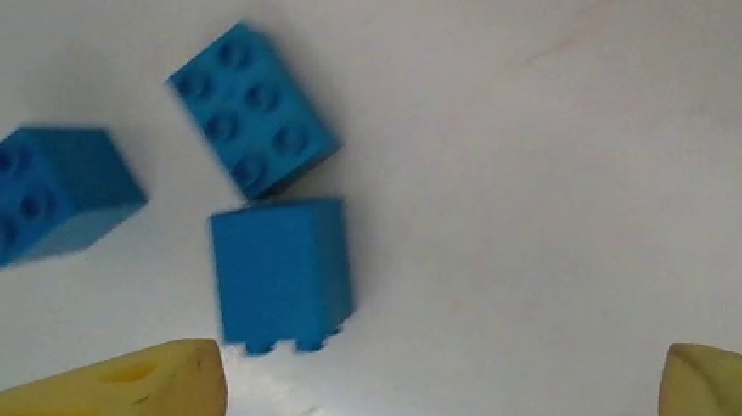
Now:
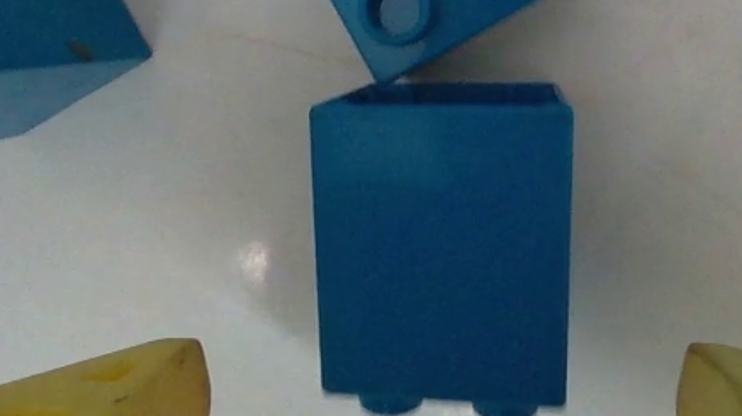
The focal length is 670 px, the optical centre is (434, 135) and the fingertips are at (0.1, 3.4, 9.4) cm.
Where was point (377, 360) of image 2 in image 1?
[249, 323]
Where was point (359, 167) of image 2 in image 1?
[233, 237]
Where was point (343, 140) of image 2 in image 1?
[226, 226]
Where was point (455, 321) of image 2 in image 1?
[282, 301]
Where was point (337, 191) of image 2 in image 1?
[226, 249]
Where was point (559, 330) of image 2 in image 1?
[332, 300]
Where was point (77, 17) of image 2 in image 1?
[114, 185]
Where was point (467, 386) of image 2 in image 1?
[291, 330]
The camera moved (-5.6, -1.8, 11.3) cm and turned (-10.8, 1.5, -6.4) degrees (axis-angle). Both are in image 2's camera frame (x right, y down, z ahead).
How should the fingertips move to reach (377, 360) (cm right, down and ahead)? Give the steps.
In image 1: (249, 323)
Lens distortion: small
With the camera's turn undone = (249, 323) rotated by (10.8, -1.5, 6.4) degrees = (224, 171)
Shift in y = 171 - 360 = -189 px
Pixels from centre = 171 - 135 = 36 px
Depth = (focal length * move down - pixels from centre * move ahead) / shift = (670 * (-1.8) - 36 * 11.3) / (-189) = (-1206 - 406.8) / (-189) = -1612.8 / (-189) = 8.5 cm
Right of the camera = (x - centre x) * depth / focal length = (377 - 434) * 8.5 / 670 = -0.7 cm
Down from the camera = (y - centre y) * depth / focal length = (360 - 135) * 8.5 / 670 = 2.9 cm
From the fingertips = (right, down, depth) - fingertips = (-0.7, 2.9, 8.5) - (0.1, 3.4, 9.4) = (-0.8, -0.5, -0.9) cm
Between the fingers? yes
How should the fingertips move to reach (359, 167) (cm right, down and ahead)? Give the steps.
In image 1: (233, 237)
Lens distortion: small
With the camera's turn undone = (233, 237) rotated by (10.8, -1.5, 6.4) degrees = (212, 87)
Shift in x = 212 - 359 = -147 px
Pixels from centre = 212 - 434 = -222 px
Depth = (focal length * move right - pixels from centre * move ahead) / shift = (670 * (-5.6) - (-222) * 11.3) / (-147) = (-3752 - (-2508.6)) / (-147) = -1243.4 / (-147) = 8.5 cm
Right of the camera = (x - centre x) * depth / focal length = (359 - 434) * 8.5 / 670 = -1.0 cm
Down from the camera = (y - centre y) * depth / focal length = (167 - 135) * 8.5 / 670 = 0.4 cm
From the fingertips = (right, down, depth) - fingertips = (-1.0, 0.4, 8.5) - (0.1, 3.4, 9.4) = (-1.1, -3.0, -0.9) cm
Between the fingers? no
